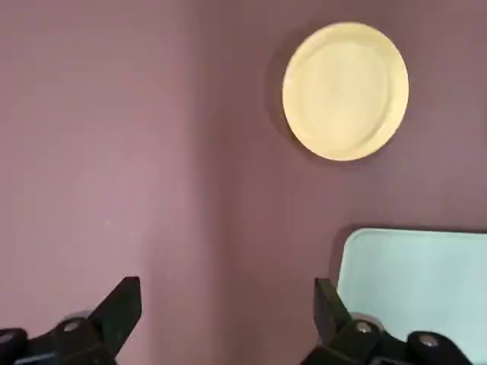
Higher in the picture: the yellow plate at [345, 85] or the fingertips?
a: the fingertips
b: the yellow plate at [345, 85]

b: the yellow plate at [345, 85]

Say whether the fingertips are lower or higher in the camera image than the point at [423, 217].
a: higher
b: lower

b: lower

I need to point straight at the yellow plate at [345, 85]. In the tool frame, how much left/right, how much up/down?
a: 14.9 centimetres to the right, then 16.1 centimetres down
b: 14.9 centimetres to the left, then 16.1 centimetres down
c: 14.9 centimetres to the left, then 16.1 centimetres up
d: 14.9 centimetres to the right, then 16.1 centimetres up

d: 14.9 centimetres to the right, then 16.1 centimetres up

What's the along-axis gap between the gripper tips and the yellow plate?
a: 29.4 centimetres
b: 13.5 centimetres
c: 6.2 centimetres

a: 29.4 centimetres

